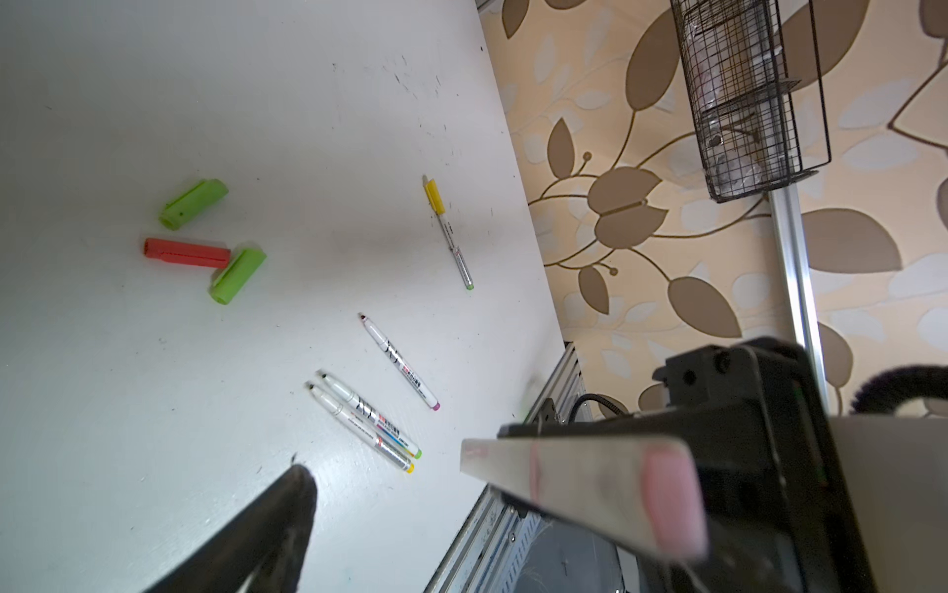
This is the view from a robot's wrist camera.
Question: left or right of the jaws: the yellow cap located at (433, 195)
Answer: Left, that's it.

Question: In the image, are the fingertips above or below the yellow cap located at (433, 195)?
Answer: In the image, the fingertips are below the yellow cap located at (433, 195).

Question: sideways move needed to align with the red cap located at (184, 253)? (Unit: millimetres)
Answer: Around 171 millimetres left.

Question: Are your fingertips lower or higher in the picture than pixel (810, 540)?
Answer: The fingertips are higher in the picture.

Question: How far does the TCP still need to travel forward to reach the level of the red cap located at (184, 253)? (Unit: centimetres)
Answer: Roughly 12.4 centimetres.

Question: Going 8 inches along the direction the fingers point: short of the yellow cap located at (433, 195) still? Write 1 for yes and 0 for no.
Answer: 1

